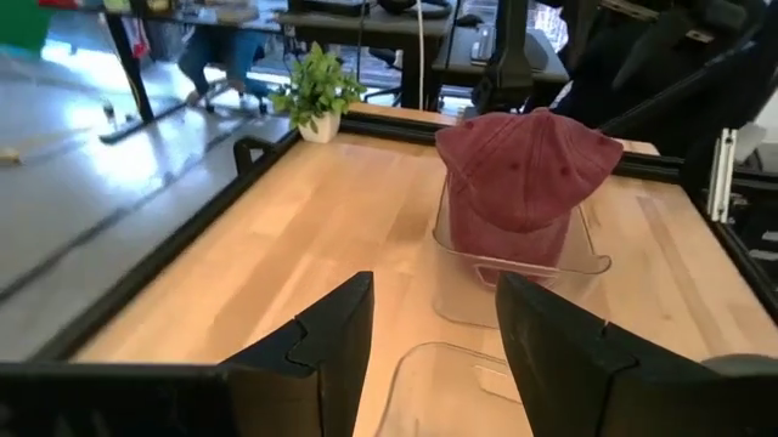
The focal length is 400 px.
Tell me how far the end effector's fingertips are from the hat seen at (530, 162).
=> about 342 millimeters
